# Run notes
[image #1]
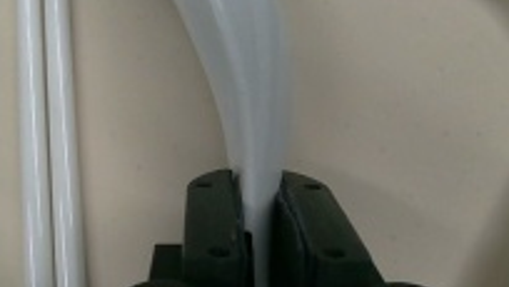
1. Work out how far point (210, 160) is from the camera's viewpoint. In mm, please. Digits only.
113
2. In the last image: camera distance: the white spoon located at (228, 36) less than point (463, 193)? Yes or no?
Yes
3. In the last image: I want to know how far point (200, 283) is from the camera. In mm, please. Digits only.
75
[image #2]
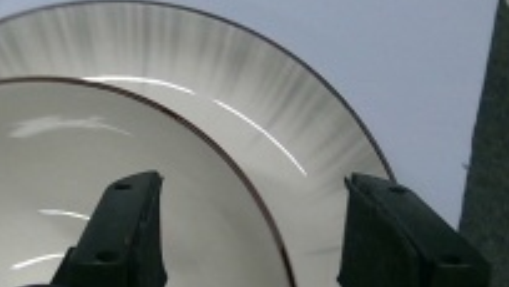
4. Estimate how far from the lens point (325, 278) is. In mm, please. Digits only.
183
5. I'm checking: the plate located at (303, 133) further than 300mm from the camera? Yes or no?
No
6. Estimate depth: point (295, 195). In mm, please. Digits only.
191
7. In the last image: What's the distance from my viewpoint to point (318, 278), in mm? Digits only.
184
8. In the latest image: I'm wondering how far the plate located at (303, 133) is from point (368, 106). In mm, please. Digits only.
46
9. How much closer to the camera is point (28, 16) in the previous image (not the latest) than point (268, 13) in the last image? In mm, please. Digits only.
125
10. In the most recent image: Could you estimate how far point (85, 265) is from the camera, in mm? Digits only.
71
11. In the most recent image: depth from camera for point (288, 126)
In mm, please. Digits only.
194
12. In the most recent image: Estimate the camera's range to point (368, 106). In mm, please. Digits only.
226
